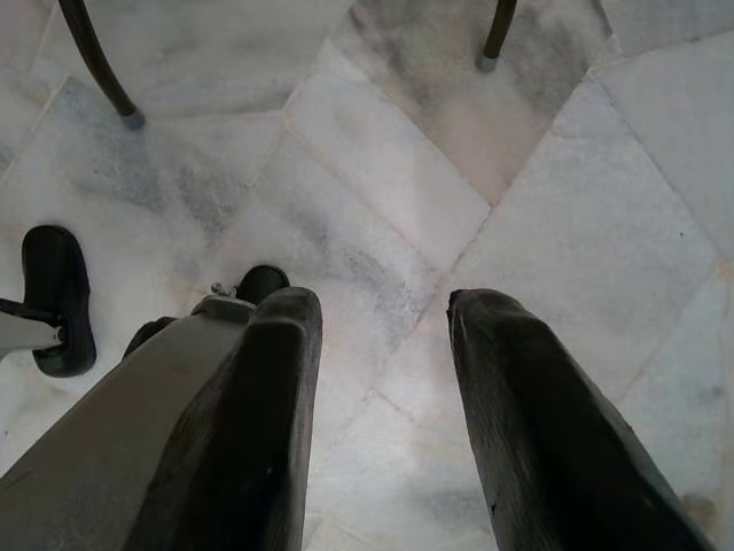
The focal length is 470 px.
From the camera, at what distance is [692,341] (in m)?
0.689

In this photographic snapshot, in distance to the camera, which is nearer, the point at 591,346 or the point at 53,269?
the point at 53,269

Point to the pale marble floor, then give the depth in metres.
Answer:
[574,207], 0.652 metres

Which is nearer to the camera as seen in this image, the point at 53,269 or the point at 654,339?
the point at 53,269

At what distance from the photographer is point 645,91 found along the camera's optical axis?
25.67 inches

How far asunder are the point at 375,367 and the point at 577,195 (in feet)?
1.230

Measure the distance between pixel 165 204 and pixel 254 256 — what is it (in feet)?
0.437

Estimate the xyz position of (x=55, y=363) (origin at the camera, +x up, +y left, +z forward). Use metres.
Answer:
(-0.114, 0.394, 0.588)

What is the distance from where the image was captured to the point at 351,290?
64.0 centimetres

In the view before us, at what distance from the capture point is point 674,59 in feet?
2.134

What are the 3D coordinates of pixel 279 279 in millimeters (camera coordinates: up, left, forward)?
(-8, 114, 614)

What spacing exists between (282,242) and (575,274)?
41.7 centimetres

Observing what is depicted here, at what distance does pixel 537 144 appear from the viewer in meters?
0.644

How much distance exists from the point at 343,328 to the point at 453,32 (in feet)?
1.405

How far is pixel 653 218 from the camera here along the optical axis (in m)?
0.665

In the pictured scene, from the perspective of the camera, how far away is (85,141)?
1.960ft

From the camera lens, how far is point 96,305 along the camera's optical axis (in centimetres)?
61.9
